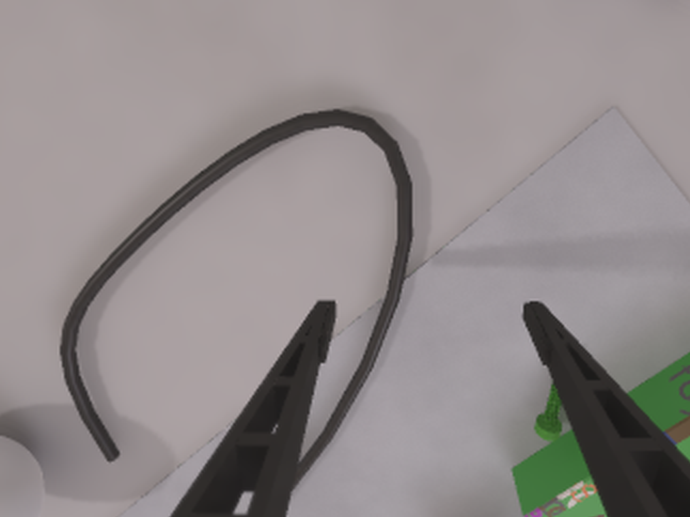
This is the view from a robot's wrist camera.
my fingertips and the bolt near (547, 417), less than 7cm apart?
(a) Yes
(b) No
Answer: b
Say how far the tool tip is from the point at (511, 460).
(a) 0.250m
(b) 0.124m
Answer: b
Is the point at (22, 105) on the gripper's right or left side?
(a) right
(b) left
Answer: b
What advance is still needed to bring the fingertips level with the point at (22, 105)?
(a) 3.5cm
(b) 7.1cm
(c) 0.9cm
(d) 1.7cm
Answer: a
